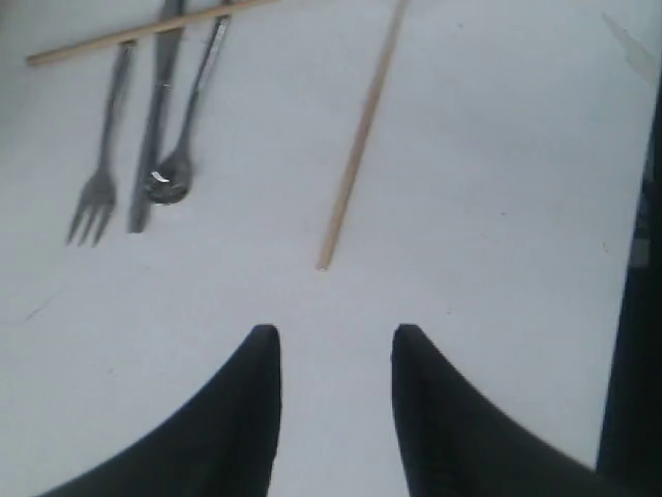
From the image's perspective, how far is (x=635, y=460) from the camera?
0.305 meters

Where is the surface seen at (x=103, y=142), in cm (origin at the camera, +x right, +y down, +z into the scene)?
(-15.7, -5.8, 35.6)

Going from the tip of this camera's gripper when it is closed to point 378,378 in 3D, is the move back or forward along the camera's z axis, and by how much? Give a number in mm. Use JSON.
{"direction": "forward", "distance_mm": 194}

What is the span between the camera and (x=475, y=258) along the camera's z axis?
0.336 m

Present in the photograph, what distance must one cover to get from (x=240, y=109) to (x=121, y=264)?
0.439ft

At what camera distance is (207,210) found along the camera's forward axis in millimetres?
344

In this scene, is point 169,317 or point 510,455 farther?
point 169,317

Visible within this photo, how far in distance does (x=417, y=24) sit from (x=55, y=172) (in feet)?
0.921

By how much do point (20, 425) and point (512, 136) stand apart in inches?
14.35

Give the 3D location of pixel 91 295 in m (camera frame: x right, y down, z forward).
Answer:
(-0.151, 0.044, 0.325)

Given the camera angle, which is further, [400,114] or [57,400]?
[400,114]

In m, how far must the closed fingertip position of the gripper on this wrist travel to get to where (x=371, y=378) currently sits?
0.205

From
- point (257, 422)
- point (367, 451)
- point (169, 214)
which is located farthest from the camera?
point (169, 214)

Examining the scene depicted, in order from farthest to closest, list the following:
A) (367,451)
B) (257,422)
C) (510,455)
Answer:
(367,451) > (257,422) > (510,455)

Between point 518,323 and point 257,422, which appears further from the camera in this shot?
point 518,323

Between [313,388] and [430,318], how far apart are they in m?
0.085

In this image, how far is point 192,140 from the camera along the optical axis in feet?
1.175

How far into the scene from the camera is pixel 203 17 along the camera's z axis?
0.382m

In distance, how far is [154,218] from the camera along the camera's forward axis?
13.42 inches

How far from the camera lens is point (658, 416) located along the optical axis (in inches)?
12.29

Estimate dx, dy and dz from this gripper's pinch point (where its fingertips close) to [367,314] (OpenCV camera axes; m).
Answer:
(0.023, 0.025, 0.205)

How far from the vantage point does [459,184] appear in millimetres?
351

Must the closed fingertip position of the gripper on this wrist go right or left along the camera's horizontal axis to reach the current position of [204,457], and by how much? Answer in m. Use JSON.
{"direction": "left", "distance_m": 0.018}

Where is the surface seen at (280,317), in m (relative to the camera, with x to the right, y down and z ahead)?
(-0.031, 0.058, 0.324)

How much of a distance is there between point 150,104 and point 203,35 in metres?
0.066

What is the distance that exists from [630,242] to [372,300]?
176 mm

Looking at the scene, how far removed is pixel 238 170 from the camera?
35.2 cm
